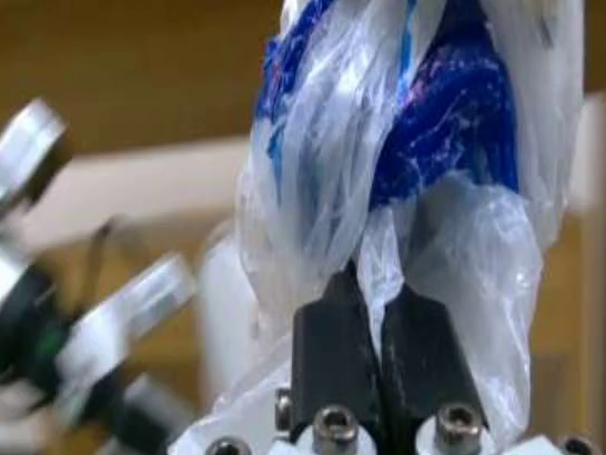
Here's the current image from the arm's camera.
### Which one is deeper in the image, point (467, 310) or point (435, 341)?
Point (467, 310)

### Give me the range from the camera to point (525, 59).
~13.7cm

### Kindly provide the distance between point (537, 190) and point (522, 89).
~2.1cm

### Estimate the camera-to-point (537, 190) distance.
~14.4cm

